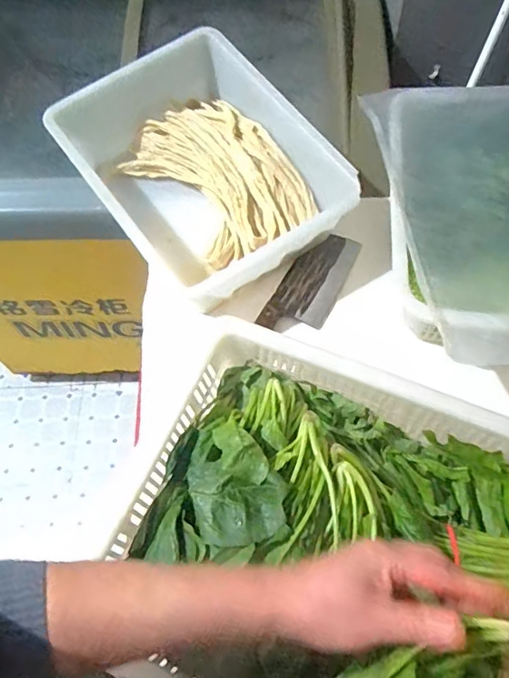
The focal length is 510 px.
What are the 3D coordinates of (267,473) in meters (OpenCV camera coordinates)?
(0.013, 0.136, 0.518)

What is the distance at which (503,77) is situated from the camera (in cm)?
97.7

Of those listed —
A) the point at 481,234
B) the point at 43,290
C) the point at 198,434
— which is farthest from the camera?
the point at 43,290

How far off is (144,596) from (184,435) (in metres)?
0.251

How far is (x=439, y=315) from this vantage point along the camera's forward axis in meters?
0.618

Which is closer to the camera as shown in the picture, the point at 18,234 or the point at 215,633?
the point at 215,633

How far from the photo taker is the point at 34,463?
1406mm

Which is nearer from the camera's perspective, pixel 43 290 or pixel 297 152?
pixel 297 152

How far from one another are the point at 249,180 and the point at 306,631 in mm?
660

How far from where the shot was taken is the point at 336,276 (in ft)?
2.619

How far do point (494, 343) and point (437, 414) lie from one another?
0.113 metres

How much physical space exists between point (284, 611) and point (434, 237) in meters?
0.544

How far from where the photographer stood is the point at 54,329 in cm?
127.5

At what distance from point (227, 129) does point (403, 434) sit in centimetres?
55.6

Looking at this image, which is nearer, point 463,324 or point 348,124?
point 463,324

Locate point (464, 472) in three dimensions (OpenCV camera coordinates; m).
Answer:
(0.248, 0.157, 0.603)

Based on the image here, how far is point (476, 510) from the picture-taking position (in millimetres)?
598

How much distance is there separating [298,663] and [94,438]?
3.727ft

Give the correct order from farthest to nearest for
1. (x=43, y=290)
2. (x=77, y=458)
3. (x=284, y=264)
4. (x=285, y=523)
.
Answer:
(x=77, y=458) > (x=43, y=290) > (x=284, y=264) > (x=285, y=523)

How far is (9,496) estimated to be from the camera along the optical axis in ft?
4.508

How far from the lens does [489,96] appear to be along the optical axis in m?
0.809

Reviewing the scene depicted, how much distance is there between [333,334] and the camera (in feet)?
2.520

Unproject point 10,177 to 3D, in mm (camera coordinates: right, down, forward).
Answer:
(-450, -298, 944)
